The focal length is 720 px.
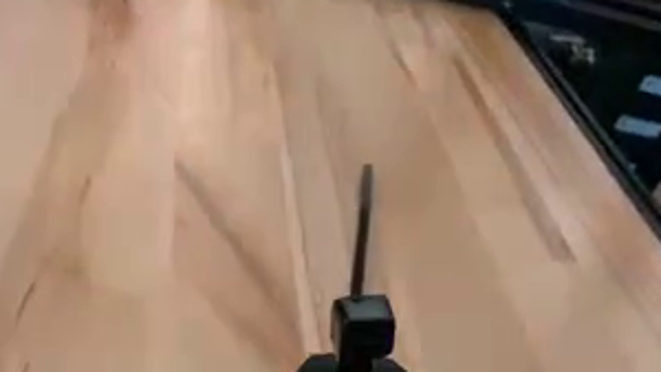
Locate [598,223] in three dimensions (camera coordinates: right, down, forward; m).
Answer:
(0.137, 0.020, 0.377)

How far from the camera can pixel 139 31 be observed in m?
0.397

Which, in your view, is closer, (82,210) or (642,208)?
(82,210)

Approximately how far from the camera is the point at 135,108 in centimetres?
33.3

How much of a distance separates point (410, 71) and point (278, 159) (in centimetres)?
16.1

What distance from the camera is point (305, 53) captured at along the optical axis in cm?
43.7

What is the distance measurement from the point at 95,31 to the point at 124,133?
95 mm

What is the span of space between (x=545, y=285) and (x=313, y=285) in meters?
0.111

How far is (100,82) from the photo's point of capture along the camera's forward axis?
1.122 feet

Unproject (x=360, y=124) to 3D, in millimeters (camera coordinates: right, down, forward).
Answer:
(15, -32, 387)

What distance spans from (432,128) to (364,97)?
42 mm

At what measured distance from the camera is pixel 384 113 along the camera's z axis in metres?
0.405

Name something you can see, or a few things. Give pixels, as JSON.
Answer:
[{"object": "strap", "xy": [366, 223]}]

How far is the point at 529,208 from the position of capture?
36.8 centimetres

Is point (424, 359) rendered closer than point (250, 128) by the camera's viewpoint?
Yes

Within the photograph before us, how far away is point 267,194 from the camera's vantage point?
0.309 m

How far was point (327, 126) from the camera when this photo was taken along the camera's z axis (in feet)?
1.228

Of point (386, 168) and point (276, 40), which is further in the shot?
point (276, 40)
